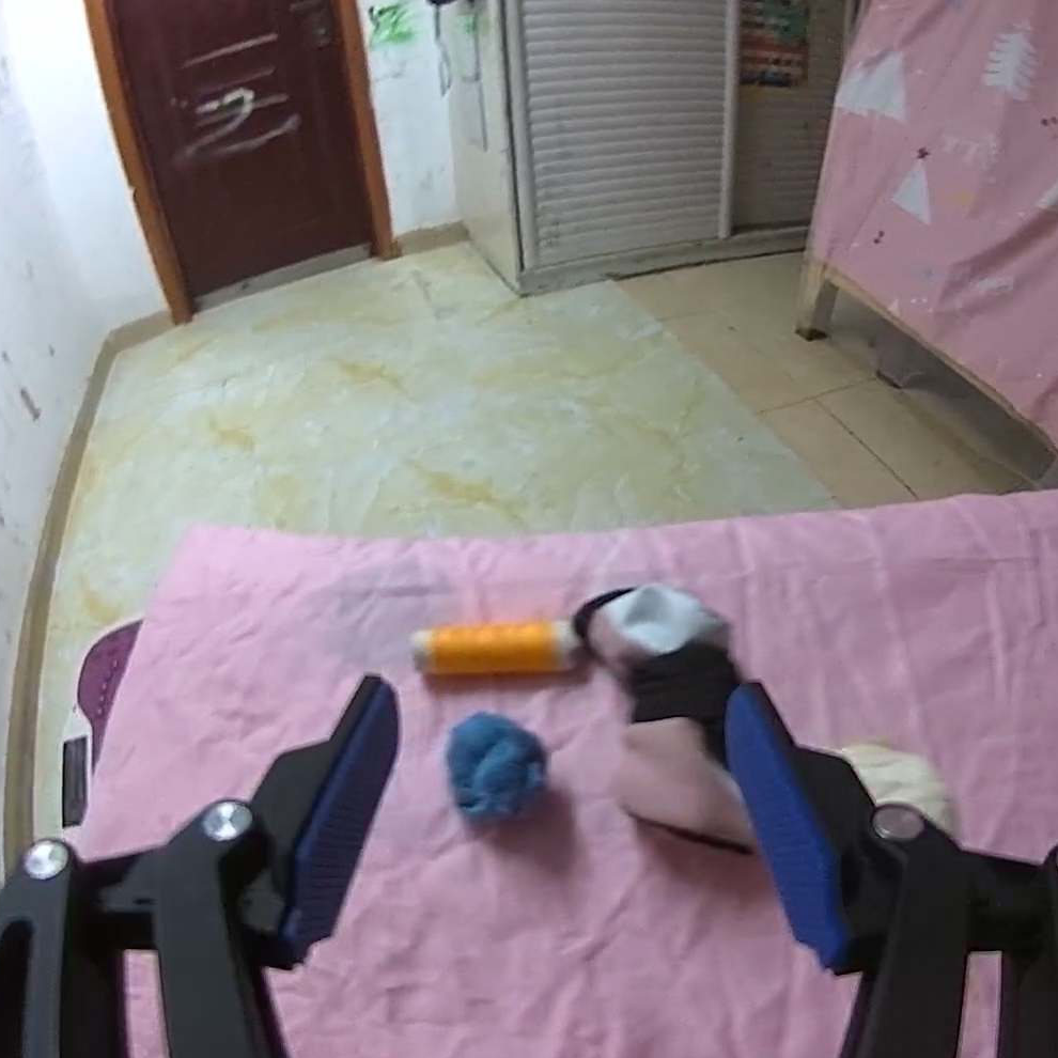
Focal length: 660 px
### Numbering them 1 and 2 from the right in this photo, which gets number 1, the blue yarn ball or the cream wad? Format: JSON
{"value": "the cream wad"}

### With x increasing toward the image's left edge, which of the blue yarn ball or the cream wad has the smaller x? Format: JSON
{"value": "the cream wad"}

